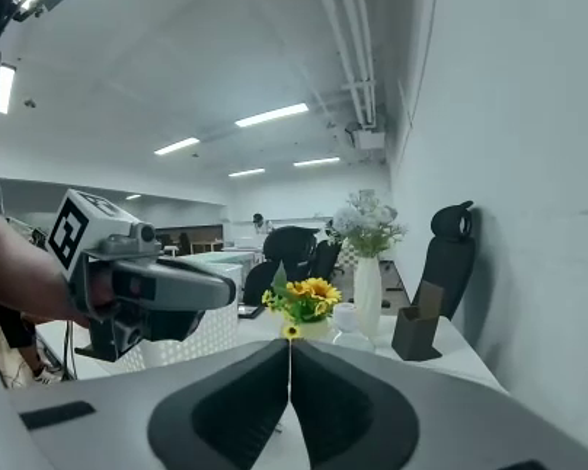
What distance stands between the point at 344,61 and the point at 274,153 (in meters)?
3.943

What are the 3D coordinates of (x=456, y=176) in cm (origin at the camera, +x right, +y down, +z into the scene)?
(89.1, -31.5, 102.9)

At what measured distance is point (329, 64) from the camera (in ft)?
9.262

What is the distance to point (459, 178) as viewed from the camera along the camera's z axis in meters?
0.986

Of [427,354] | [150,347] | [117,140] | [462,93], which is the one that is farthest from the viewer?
[117,140]

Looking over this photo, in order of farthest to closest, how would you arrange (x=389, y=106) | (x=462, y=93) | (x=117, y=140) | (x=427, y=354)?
(x=117, y=140) → (x=389, y=106) → (x=462, y=93) → (x=427, y=354)

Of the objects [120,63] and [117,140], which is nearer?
[120,63]

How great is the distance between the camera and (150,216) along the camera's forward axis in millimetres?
5005

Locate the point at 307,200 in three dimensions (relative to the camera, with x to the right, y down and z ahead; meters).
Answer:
(0.376, -0.943, 5.866)

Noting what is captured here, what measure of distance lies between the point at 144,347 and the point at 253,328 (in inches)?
15.68

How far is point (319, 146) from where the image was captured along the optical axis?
5.676 metres

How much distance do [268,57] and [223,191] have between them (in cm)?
381.7

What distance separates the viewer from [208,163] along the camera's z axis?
5.671 m

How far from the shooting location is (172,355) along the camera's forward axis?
293mm

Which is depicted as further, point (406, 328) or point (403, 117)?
point (403, 117)

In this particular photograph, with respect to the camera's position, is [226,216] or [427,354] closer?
[427,354]

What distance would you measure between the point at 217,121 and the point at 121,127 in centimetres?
233.7

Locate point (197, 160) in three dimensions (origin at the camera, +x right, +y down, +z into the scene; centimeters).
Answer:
(-270.1, -207.3, 563.4)

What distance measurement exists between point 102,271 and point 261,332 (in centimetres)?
51.6

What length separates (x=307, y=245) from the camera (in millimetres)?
1022

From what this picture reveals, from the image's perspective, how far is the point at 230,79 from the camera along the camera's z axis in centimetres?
314.3

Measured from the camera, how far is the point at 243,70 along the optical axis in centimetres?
297.4

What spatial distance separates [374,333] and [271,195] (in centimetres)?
560.2
